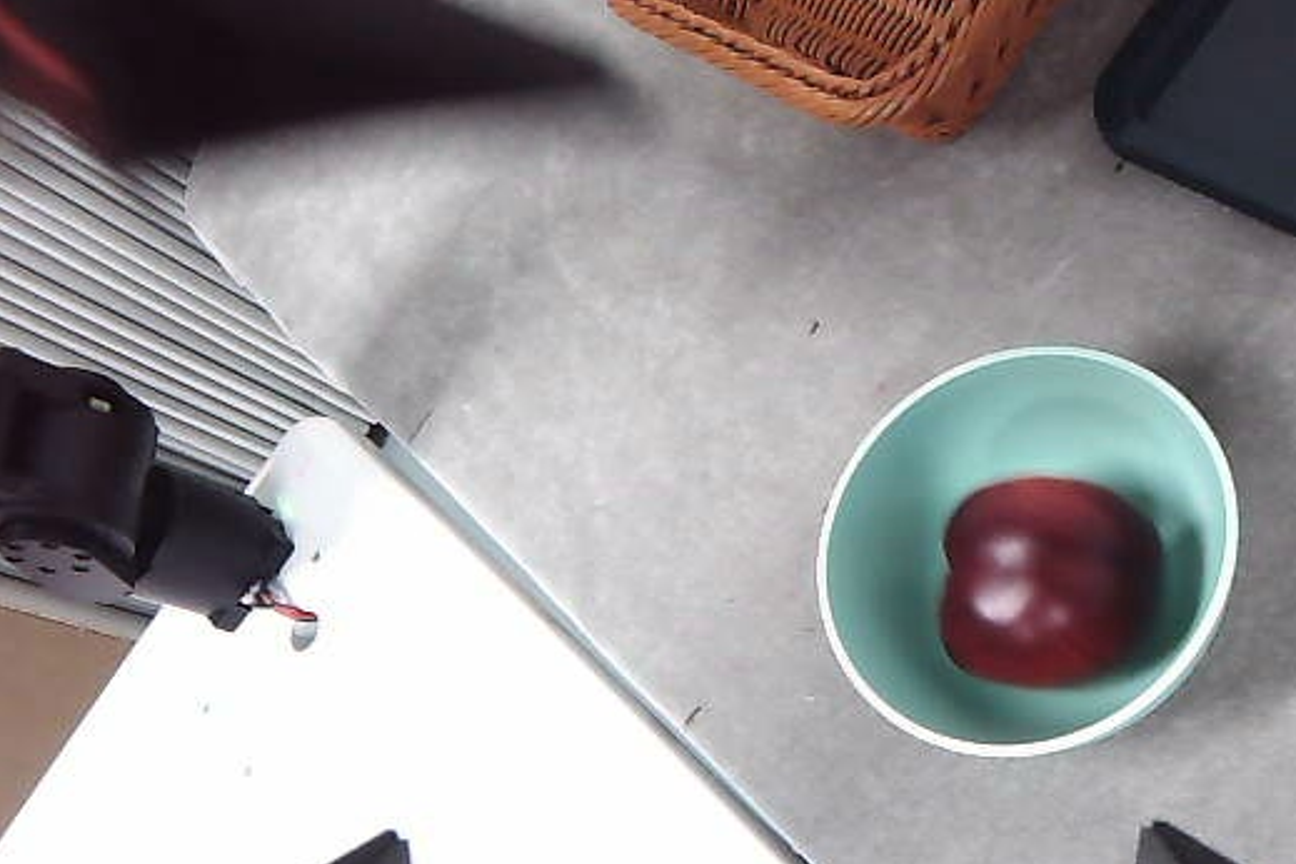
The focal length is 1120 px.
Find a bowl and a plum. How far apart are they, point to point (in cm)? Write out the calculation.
Bowl: at (1055, 400), depth ≈ 34.4 cm
Plum: at (1047, 583), depth ≈ 30.8 cm
Offset in the image plane ≈ 5.7 cm
Depth offset = 34.4 − 30.8 = 3.6 cm
Straight-line distance = √(offset in the image plane² + depth offset²) = √(5.7² + 3.6²) = 6.7 cm
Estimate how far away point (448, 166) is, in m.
0.59
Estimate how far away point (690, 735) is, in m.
0.42
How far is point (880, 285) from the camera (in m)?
0.43
